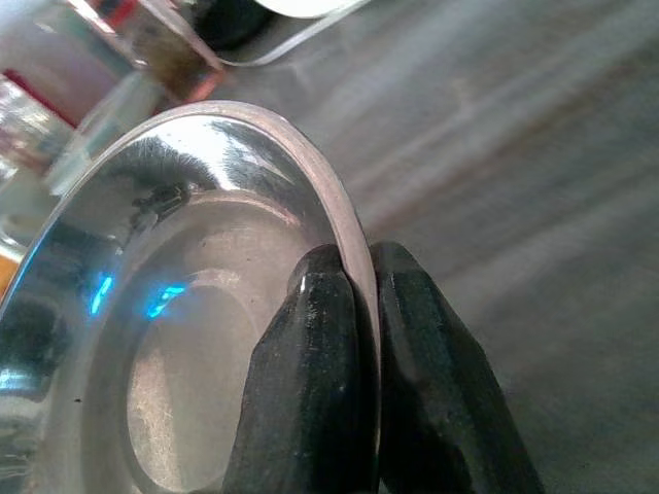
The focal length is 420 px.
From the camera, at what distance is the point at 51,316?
17.1 centimetres

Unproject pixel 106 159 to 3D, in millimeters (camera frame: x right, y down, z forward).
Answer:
(-80, -30, 149)

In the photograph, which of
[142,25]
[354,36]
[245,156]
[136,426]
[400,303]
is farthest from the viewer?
[142,25]

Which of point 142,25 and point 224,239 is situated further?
point 142,25

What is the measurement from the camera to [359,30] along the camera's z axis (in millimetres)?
247

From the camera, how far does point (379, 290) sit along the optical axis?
0.073 meters

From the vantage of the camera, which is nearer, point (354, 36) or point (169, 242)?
point (169, 242)

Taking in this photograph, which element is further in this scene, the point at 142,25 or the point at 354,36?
the point at 142,25

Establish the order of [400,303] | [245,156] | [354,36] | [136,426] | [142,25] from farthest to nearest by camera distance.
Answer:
[142,25] → [354,36] → [136,426] → [245,156] → [400,303]

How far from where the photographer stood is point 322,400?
55mm

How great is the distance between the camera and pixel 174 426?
0.142 m

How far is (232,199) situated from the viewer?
0.509ft

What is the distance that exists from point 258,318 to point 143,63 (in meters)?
0.406

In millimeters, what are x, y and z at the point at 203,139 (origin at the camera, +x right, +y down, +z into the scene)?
(-41, -34, 135)

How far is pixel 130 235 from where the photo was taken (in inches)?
6.86

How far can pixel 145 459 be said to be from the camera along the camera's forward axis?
0.480 feet

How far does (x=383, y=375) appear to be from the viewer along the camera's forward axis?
0.219 ft

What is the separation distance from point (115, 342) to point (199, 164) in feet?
0.284

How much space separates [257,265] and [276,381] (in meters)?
0.087

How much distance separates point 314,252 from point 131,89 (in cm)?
40.7

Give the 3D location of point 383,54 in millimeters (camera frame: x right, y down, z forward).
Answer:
(27, -95, 209)

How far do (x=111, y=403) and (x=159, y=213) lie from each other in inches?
3.07

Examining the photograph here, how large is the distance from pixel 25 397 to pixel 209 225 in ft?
0.318
